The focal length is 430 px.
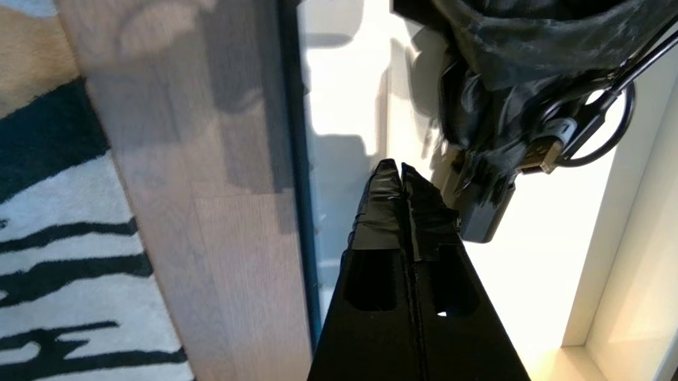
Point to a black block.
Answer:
(487, 213)

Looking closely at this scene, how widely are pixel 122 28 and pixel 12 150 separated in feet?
0.68

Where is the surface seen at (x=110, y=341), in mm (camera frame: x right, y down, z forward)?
(-359, 238, 670)

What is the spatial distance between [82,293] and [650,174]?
0.70m

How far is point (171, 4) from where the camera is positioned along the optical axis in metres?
0.47

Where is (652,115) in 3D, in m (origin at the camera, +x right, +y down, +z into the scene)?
(0.193, -0.046, 0.253)

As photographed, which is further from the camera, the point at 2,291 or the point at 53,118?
the point at 2,291

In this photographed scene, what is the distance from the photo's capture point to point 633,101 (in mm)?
225

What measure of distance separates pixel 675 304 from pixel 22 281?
749 millimetres

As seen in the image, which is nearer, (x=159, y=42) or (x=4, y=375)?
(x=159, y=42)

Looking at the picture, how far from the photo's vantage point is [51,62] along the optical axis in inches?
19.13

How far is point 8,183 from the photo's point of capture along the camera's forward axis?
54.1 centimetres

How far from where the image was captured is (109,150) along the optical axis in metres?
0.54

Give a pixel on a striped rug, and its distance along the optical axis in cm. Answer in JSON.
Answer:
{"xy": [12, 255], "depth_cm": 58.6}

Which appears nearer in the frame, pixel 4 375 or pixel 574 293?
pixel 574 293

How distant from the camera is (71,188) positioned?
551 mm

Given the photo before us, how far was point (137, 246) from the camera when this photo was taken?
0.60 m

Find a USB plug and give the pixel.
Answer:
(543, 153)

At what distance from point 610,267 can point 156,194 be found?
0.52 m

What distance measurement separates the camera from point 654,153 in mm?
264
